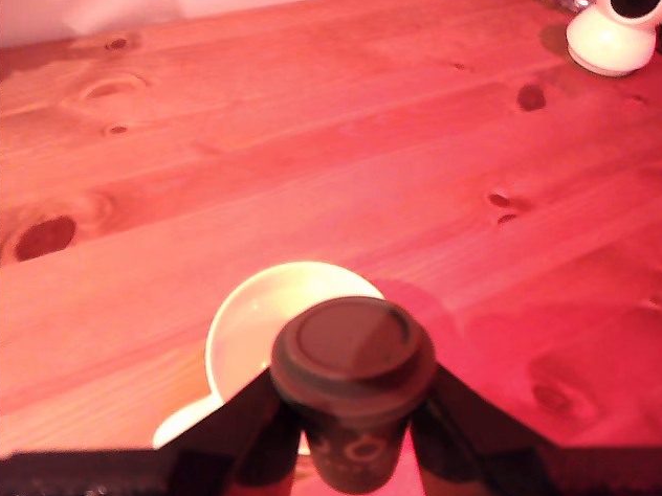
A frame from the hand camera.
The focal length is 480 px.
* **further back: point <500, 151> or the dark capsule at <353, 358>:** point <500, 151>
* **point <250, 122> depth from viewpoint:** 38.2 cm
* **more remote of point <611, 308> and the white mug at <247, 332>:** point <611, 308>
